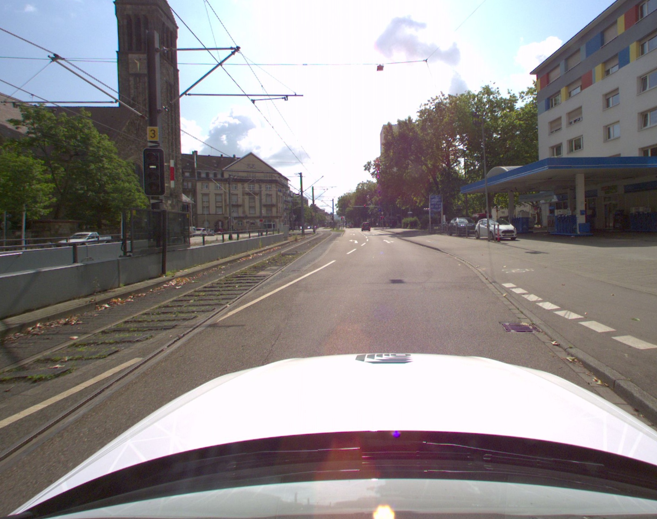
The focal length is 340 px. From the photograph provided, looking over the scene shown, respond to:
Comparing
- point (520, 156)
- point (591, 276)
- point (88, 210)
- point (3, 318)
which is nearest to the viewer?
point (3, 318)

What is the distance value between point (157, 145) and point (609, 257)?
14.7 metres

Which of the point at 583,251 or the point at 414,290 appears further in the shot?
the point at 583,251

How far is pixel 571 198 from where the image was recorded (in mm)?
30366

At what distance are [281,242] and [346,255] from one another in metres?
11.3

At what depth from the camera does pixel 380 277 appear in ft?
30.9

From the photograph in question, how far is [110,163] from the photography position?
137ft

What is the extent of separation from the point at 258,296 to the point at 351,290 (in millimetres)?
2050

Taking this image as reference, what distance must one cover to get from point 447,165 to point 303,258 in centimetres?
4344

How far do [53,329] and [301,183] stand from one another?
116 feet

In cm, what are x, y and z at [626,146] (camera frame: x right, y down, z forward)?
(2462, -911, 2389)

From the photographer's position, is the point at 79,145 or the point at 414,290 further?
the point at 79,145

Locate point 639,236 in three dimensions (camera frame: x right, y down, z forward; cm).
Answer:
(1971, -135, 1867)

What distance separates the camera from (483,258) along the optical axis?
42.8ft

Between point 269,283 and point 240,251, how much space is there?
887 centimetres

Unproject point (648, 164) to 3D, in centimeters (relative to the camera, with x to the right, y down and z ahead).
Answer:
(1966, -566, 1763)

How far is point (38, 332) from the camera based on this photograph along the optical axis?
5886 mm

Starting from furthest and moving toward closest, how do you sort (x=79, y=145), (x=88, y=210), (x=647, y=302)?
(x=88, y=210) → (x=79, y=145) → (x=647, y=302)

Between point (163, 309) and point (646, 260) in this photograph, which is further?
point (646, 260)

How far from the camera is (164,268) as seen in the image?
413 inches

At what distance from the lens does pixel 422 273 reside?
10168 millimetres

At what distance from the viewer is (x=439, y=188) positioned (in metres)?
53.6

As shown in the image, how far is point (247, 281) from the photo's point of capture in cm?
977
